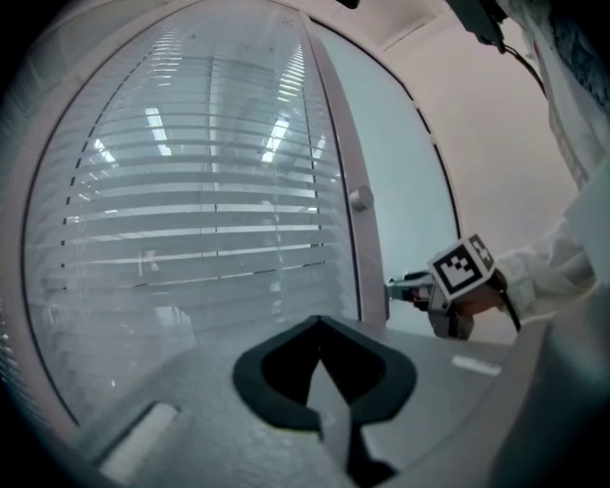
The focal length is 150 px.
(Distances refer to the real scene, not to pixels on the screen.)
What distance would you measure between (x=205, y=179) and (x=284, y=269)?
0.380 feet

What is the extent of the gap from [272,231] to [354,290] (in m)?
0.112

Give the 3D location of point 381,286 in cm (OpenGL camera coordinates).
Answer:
(9.8, -5.5, -17.6)

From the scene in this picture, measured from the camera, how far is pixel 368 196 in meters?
0.169

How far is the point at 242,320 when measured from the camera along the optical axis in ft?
0.423

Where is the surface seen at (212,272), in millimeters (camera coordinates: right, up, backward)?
(-84, -26, -124)

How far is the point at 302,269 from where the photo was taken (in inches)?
5.91

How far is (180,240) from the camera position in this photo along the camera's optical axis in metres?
0.116

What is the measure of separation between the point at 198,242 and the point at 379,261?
0.663ft

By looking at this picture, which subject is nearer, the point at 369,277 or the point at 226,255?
the point at 226,255

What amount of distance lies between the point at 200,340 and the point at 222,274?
0.073 metres

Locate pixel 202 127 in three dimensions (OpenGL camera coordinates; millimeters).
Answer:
(-100, 112, -107)

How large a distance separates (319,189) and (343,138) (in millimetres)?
95

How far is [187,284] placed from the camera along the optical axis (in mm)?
116

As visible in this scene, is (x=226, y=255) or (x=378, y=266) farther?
(x=378, y=266)

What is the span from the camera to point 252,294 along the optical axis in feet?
0.437

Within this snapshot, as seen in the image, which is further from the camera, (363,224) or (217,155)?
(363,224)

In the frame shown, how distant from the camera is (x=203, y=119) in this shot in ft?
0.355

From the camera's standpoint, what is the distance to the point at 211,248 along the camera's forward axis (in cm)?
12.4

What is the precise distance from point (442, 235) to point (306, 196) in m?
0.827

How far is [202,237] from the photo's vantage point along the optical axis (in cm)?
12.2
